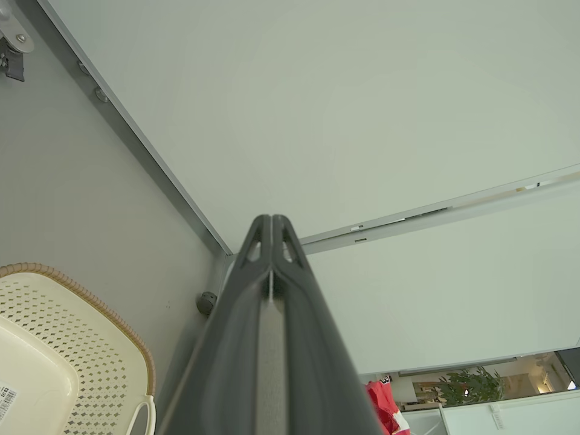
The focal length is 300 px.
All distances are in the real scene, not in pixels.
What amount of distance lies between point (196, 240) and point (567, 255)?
44.14 inches

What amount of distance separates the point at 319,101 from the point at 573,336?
143.2 cm

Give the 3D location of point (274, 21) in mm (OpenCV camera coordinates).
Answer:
(-27, -363, 534)

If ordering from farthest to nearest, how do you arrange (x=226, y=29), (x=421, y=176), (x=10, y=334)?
(x=421, y=176)
(x=226, y=29)
(x=10, y=334)

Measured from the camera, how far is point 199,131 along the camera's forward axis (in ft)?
2.218

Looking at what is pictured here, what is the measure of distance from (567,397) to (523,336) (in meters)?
3.031

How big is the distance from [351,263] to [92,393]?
75.3 centimetres

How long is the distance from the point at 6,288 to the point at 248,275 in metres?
0.434

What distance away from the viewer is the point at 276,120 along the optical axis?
66.3 centimetres

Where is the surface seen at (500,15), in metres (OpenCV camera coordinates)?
(0.375, -0.360, 0.530)

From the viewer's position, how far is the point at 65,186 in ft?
1.752

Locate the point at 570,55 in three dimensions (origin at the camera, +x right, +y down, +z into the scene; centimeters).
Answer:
(53.5, -30.8, 57.2)

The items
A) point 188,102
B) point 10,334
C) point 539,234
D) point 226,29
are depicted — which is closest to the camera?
point 10,334

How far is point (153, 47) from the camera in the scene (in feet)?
1.820

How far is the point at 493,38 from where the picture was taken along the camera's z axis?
1.825 ft

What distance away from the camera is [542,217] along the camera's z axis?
0.842 meters

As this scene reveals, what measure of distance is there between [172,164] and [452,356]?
4.631 ft

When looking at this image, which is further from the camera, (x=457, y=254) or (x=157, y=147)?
(x=457, y=254)

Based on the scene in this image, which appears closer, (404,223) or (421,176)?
(421,176)

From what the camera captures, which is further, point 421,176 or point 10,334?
point 421,176

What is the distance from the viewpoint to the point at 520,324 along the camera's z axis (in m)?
1.181

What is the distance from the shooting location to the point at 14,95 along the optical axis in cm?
47.2

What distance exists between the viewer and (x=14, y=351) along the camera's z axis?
14.96 inches
